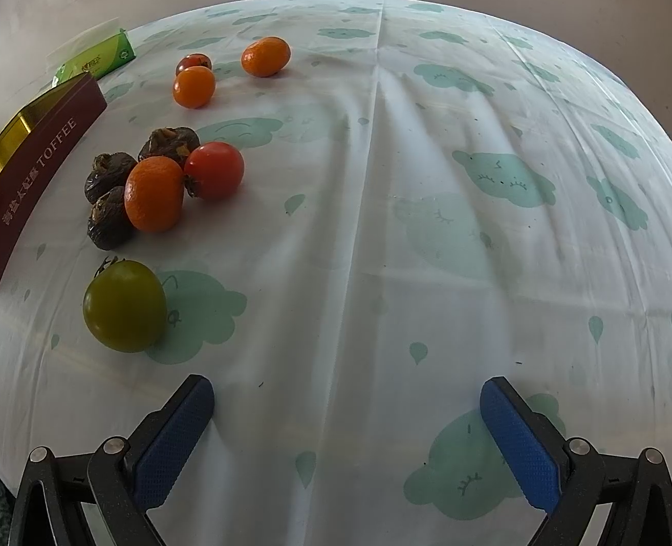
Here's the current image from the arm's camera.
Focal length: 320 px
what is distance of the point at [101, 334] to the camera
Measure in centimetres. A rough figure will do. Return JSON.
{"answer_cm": 10}
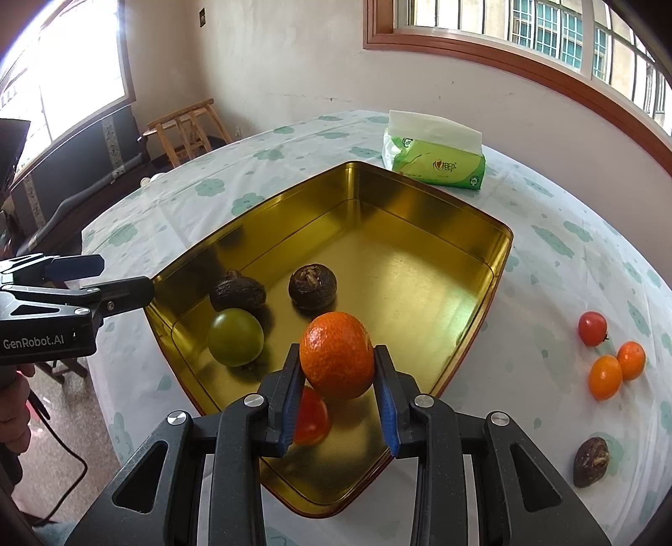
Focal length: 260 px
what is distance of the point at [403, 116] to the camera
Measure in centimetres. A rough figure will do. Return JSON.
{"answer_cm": 27}
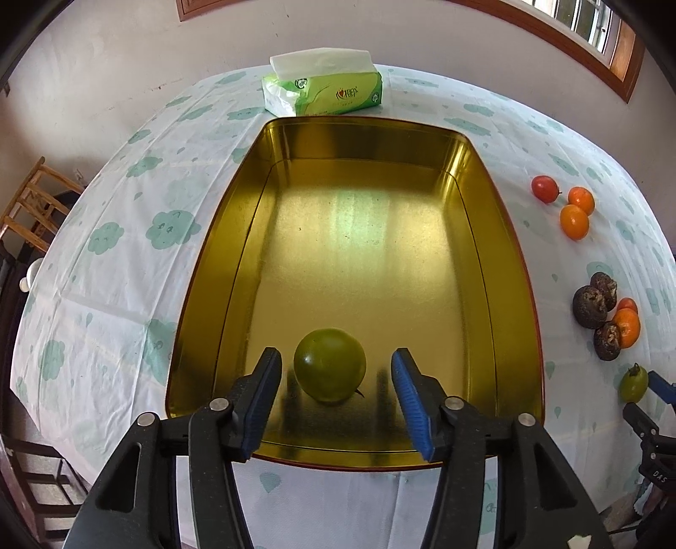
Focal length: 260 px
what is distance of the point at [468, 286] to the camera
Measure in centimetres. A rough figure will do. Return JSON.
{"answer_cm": 17}
